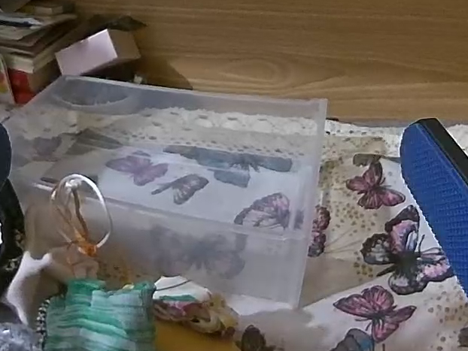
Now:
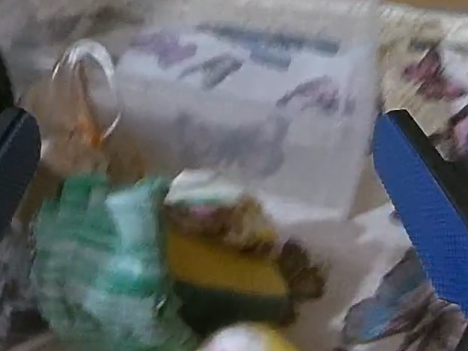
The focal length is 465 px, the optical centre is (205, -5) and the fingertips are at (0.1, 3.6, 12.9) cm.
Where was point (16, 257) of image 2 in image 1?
[28, 341]
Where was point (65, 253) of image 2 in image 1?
[74, 337]
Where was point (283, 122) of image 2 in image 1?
[241, 235]
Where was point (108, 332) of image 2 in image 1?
out of view
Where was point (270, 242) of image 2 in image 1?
[233, 328]
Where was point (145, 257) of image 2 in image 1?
[138, 338]
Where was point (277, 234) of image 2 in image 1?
[238, 322]
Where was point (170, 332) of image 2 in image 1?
out of view
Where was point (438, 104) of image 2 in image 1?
[377, 211]
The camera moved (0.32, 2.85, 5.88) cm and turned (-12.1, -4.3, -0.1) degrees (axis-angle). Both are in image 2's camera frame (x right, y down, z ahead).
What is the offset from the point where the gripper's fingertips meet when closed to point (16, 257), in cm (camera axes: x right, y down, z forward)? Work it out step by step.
Same point in image 1: (28, 341)
Lens distortion: too large to triangulate
Depth by eye ≈ 18.3 cm
Right of the camera ≈ -9.1 cm
Down from the camera ≈ 12.6 cm
Offset = (right, down, depth) − fingertips = (-9.1, 12.6, 18.3) − (0.1, 3.6, 12.9) = (-9.2, 9.0, 5.4) cm
Between the fingers? no
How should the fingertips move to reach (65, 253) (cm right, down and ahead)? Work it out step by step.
Same point in image 1: (74, 337)
Lens distortion: too large to triangulate
Depth by eye ≈ 15.0 cm
Right of the camera ≈ -5.3 cm
Down from the camera ≈ 9.8 cm
Offset = (right, down, depth) − fingertips = (-5.3, 9.8, 15.0) − (0.1, 3.6, 12.9) = (-5.4, 6.2, 2.1) cm
Between the fingers? no
